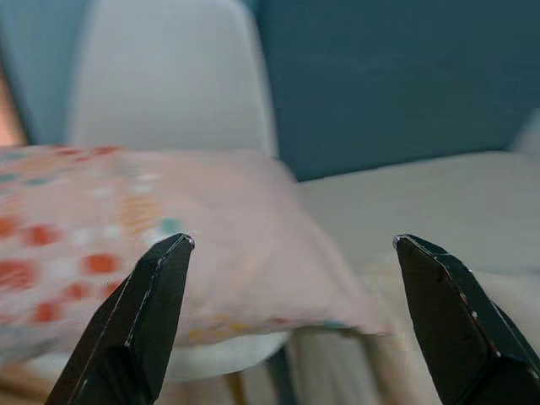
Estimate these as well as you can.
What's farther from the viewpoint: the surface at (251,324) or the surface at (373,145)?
the surface at (373,145)

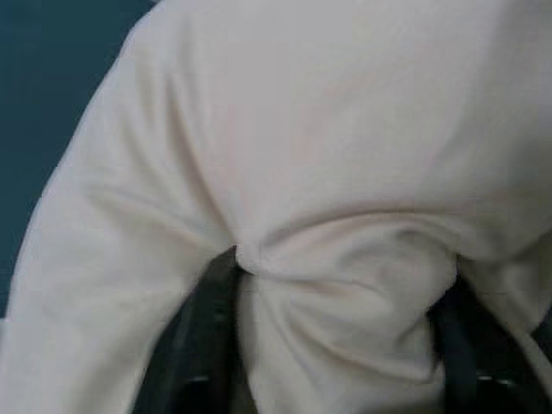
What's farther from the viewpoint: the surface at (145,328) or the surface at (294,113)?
the surface at (145,328)

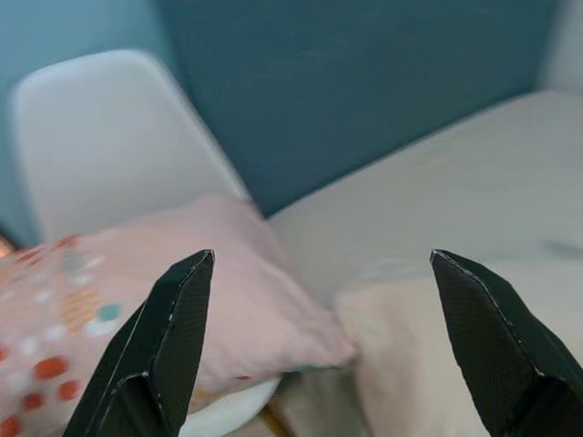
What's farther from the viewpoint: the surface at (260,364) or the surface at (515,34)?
the surface at (515,34)

